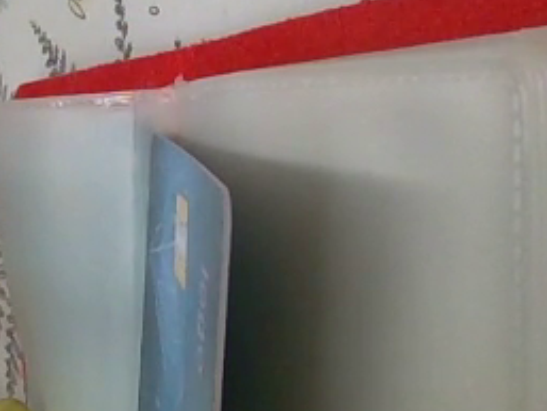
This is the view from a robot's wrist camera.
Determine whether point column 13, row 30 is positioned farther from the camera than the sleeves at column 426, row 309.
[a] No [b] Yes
[b]
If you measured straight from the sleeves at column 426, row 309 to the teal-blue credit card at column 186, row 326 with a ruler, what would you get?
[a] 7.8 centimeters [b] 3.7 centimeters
[b]
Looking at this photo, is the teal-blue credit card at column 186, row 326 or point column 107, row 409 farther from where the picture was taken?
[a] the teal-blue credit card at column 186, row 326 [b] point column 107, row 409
[b]
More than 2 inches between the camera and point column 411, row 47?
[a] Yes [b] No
[a]
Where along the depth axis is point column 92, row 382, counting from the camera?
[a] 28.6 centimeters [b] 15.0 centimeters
[b]
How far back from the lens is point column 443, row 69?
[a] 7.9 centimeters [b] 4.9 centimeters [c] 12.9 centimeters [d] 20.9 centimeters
[a]
